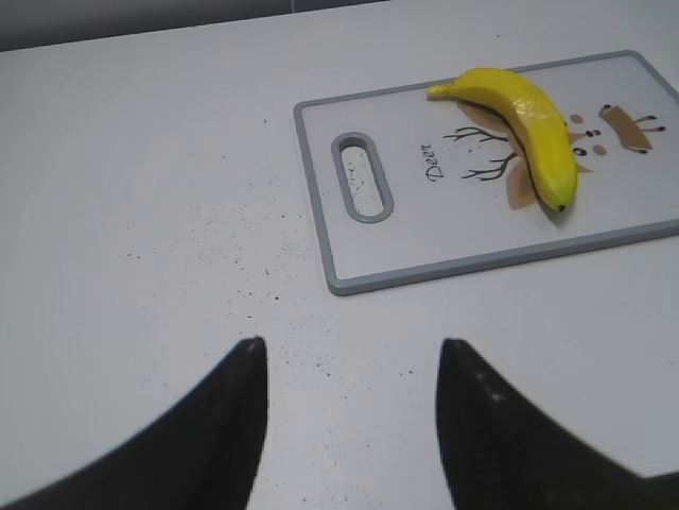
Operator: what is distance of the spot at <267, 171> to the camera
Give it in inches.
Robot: 18.6in.
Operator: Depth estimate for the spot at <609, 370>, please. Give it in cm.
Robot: 34.5cm.
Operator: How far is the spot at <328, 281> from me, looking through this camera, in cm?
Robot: 39.4cm.
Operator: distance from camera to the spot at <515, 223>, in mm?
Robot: 416mm.
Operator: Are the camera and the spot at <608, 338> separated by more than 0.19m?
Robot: Yes.
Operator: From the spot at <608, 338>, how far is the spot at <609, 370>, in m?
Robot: 0.024m.
